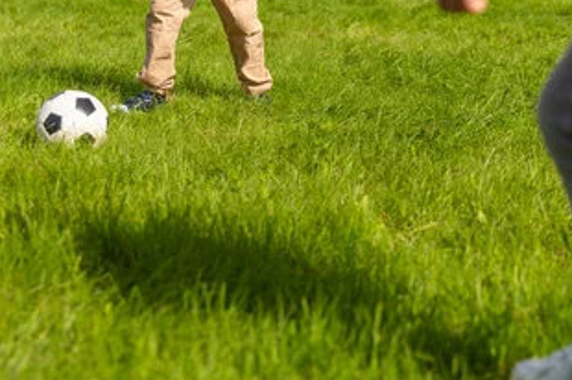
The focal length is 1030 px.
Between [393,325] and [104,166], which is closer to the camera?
[393,325]

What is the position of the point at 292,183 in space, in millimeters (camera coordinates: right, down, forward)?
(24, -24, 3809)

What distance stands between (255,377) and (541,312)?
809 millimetres

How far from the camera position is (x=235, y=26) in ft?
19.2

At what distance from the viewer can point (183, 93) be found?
6.12 m

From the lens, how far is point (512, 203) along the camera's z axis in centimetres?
356

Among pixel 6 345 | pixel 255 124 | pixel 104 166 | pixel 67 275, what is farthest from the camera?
pixel 255 124

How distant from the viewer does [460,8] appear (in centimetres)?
201

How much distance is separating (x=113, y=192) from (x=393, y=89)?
299 cm

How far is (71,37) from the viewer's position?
8.42 meters

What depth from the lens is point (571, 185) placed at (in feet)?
7.52

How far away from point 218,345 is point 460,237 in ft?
3.84

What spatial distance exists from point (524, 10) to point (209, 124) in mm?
5183

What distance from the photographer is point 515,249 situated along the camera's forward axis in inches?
123

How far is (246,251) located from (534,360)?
40.1 inches

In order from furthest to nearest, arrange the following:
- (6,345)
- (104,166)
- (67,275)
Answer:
(104,166) → (67,275) → (6,345)

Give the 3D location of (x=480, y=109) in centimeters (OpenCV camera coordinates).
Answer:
(103, -42, 540)

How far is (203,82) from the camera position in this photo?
21.1ft

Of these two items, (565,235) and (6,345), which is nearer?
(6,345)

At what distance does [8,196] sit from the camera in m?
3.60

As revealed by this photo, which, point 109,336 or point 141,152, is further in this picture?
point 141,152

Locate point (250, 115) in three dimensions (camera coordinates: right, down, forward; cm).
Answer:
(-19, -40, 543)

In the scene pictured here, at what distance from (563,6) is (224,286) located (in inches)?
308
